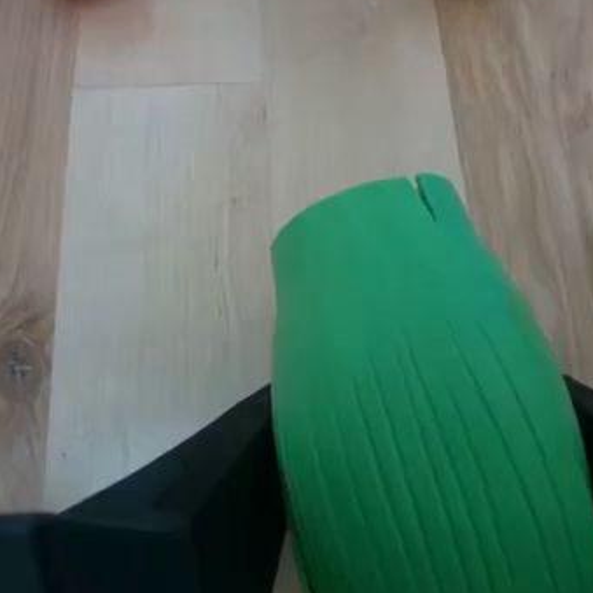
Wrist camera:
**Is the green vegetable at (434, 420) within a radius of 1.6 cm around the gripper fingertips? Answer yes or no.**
No

